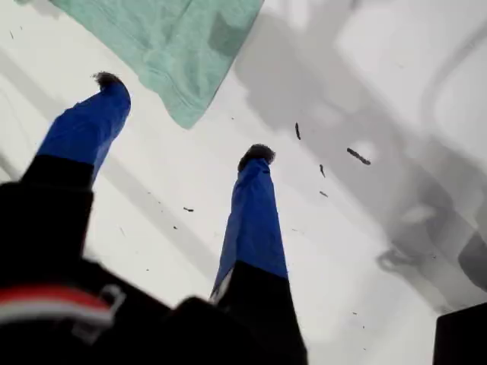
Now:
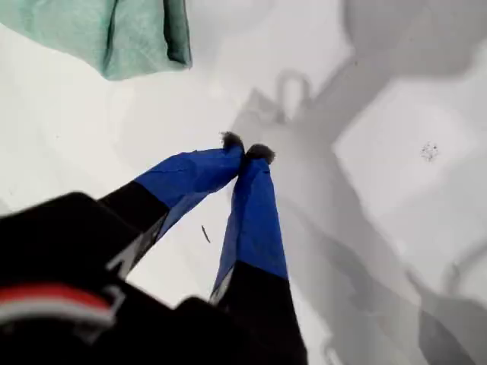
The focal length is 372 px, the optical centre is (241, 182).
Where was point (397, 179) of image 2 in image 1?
out of view
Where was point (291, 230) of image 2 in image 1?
[429, 134]
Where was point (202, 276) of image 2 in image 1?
[297, 162]
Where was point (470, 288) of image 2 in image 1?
out of view
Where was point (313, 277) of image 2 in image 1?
[433, 179]
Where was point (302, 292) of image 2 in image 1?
[413, 190]
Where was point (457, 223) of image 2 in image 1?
out of view
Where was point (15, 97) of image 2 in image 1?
out of view
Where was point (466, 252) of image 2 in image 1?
out of view
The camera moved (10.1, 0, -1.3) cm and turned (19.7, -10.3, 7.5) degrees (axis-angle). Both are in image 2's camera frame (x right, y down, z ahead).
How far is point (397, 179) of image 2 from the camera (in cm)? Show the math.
In image 1: out of view, so can't triangulate
Depth by eye ≈ 14.5 cm
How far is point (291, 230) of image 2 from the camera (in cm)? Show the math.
In image 1: (429, 134)
Lens distortion: small
With the camera's turn undone = (429, 134) rotated by (-19.7, 10.3, -7.5) degrees = (523, 233)
Shift in x = 523 - 291 = 232 px
Pixels from centre = 523 - 241 = 282 px
Depth = (focal length × move right - pixels from centre × move ahead) / shift = (372 × 10.1 - 282 × (-1.3)) / 232 = (3757.2 - (-366.6)) / 232 = 4123.8 / 232 = 17.8 cm
